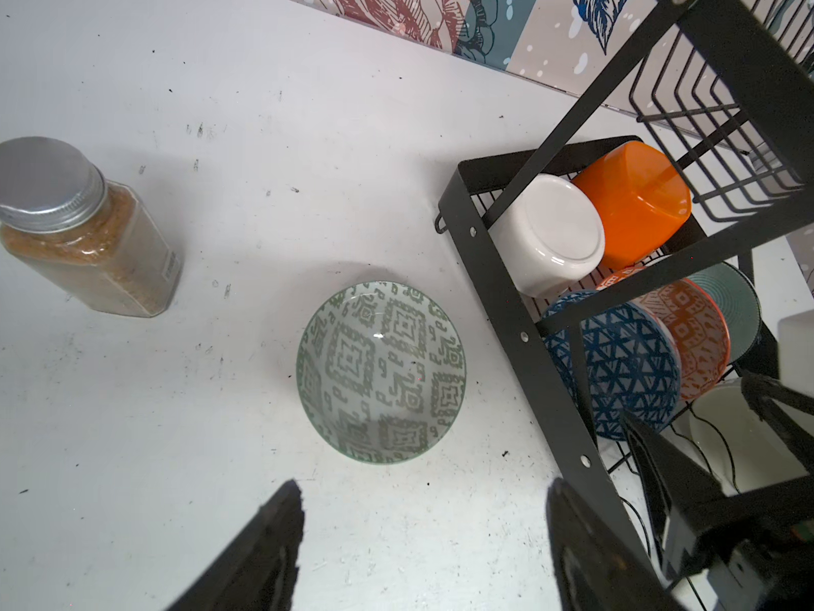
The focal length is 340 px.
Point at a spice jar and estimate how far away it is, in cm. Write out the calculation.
Position in the image: (80, 230)
Edges: (42, 274), (110, 181)
Span in the image = √((110 − 42)² + (274 − 181)²) = 115 px
Actual span ≈ 6.2 cm
Depth = focal length × actual span ÷ span in the image = 340 × 6.2 ÷ 115 = 18.3 cm
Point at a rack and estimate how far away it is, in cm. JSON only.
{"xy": [745, 75], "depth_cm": 13.4}
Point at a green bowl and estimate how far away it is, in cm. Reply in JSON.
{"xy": [381, 353], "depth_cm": 28.6}
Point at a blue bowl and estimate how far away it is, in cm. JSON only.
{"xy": [633, 355], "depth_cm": 25.7}
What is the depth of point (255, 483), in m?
0.236
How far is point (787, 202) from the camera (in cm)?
13.5
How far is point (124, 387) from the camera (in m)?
0.233
